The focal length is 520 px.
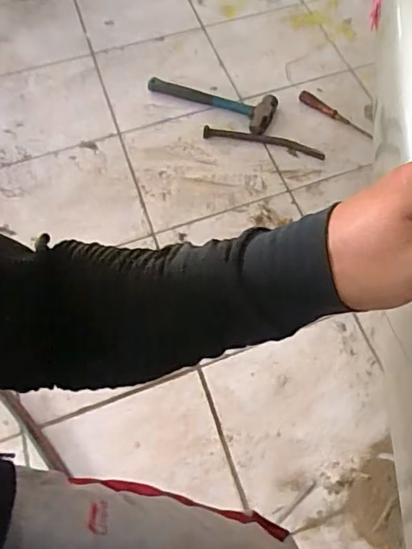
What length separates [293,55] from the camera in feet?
4.506

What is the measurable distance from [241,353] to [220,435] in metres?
0.151

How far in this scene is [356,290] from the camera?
25.0 cm

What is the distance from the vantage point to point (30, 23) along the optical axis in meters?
1.563

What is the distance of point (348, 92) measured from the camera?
1272 millimetres

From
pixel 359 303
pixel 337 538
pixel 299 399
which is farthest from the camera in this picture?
pixel 299 399

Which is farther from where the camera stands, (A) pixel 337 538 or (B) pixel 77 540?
(A) pixel 337 538

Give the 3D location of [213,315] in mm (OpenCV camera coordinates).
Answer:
(7, 25, 342)

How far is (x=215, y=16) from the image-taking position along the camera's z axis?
4.950 ft

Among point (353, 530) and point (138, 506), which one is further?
point (353, 530)

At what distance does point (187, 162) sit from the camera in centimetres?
119.6

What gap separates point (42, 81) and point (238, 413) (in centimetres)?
105.0

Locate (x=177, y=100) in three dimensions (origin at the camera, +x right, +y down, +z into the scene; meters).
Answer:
(-0.063, -0.450, 1.335)

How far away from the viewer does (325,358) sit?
955 millimetres

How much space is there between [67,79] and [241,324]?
4.221 ft

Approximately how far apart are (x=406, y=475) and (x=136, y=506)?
482mm

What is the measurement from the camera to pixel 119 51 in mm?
1452

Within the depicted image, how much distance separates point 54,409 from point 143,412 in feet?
0.523

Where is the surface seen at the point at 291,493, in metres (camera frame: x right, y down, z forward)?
(0.143, 0.347, 0.852)

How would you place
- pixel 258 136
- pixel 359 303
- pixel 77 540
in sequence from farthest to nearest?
1. pixel 258 136
2. pixel 77 540
3. pixel 359 303

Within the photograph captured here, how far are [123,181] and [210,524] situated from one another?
2.665 feet

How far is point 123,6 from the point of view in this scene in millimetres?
1573

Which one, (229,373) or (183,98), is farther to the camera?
(183,98)
